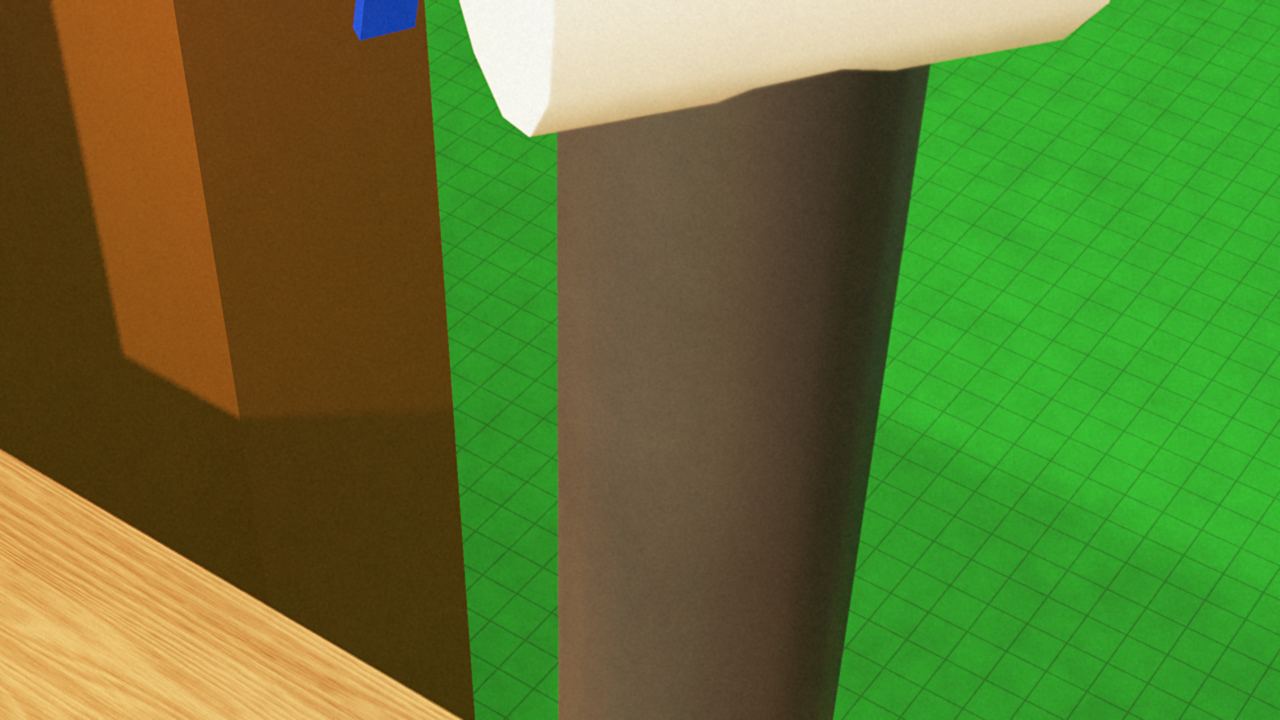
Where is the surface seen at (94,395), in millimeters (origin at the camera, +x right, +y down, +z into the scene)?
(-362, 24, 1477)

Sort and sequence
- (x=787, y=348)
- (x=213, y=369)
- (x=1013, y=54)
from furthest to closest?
(x=1013, y=54), (x=213, y=369), (x=787, y=348)

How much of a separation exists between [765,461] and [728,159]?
0.083 m

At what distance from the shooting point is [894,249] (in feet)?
1.457

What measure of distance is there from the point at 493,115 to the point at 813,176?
221.2cm

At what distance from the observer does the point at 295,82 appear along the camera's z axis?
4.238ft

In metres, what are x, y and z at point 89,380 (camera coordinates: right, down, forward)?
(-0.363, 0.014, 1.469)

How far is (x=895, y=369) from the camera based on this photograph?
2.274 metres

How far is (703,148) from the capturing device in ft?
1.308

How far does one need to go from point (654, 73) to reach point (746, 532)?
140mm

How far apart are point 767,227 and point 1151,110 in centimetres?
228.6

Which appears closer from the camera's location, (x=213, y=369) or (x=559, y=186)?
(x=559, y=186)

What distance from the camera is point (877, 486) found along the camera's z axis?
84.66 inches

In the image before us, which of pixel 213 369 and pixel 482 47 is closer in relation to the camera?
pixel 482 47

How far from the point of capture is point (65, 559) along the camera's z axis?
110.5cm

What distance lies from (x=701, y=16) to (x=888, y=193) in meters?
0.079

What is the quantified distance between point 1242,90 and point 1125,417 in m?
0.606

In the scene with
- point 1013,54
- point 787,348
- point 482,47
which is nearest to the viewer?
point 482,47

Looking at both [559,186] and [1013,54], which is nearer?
[559,186]

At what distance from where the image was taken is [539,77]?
36.6 centimetres

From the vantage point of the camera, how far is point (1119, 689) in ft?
6.452

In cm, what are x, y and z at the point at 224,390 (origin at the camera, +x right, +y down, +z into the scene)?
(-25.6, 1.9, 137.3)

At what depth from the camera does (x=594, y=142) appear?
0.413m
